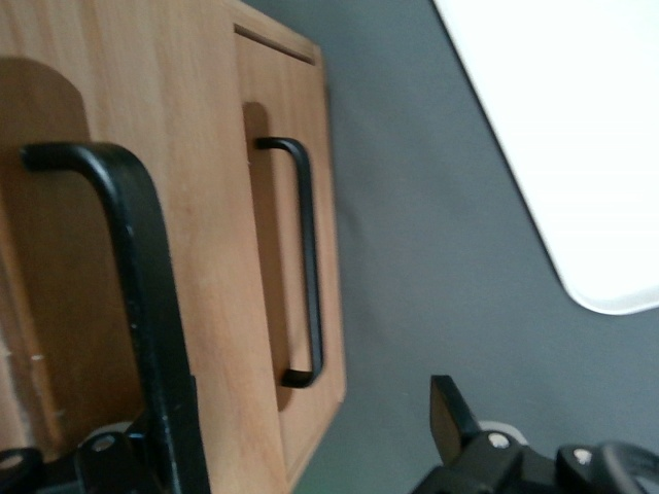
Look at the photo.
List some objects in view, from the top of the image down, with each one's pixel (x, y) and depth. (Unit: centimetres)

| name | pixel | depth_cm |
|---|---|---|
| wooden cabinet | [188, 87] | 17.0 |
| white tray | [567, 90] | 29.2 |

